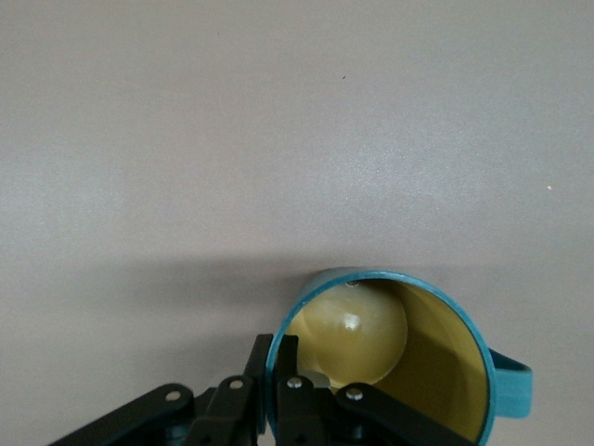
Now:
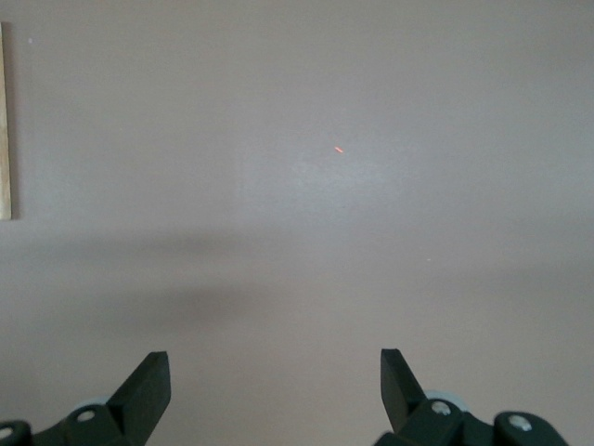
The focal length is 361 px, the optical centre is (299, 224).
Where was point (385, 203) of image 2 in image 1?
[434, 65]
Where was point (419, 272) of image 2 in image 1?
[523, 219]
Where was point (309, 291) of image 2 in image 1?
[270, 262]
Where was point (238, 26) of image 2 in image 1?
out of view
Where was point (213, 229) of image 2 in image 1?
[78, 138]
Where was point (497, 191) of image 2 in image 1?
out of view
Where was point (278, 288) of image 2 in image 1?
[206, 256]
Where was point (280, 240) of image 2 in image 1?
[208, 154]
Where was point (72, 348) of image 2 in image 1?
out of view
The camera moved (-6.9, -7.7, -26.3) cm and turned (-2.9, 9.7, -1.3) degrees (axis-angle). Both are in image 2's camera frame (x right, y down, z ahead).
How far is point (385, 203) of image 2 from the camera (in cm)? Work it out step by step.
Same point in image 1: (434, 65)
Lens distortion: small
Without the rotation = (434, 65) rotated by (2.9, -9.7, 1.3) degrees = (374, 53)
Disparity in y = 53 - 203 = -150 px
Pixels from centre = 53 - 224 = -171 px
Depth = (focal length * move down - pixels from centre * move ahead) / disparity = (361 * (-7.7) - (-171) * (-26.3)) / (-150) = (-2779.7 - 4497.3) / (-150) = -7277 / (-150) = 48.5 cm
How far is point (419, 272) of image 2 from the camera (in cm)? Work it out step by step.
Same point in image 1: (523, 219)
Lens distortion: small
Without the rotation = (523, 219) rotated by (2.9, -9.7, 1.3) degrees = (446, 206)
Disparity in y = 206 - 272 = -66 px
Pixels from centre = 206 - 224 = -18 px
Depth = (focal length * move down - pixels from centre * move ahead) / disparity = (361 * (-7.7) - (-18) * (-26.3)) / (-66) = (-2779.7 - 473.4) / (-66) = -3253.1 / (-66) = 49.3 cm
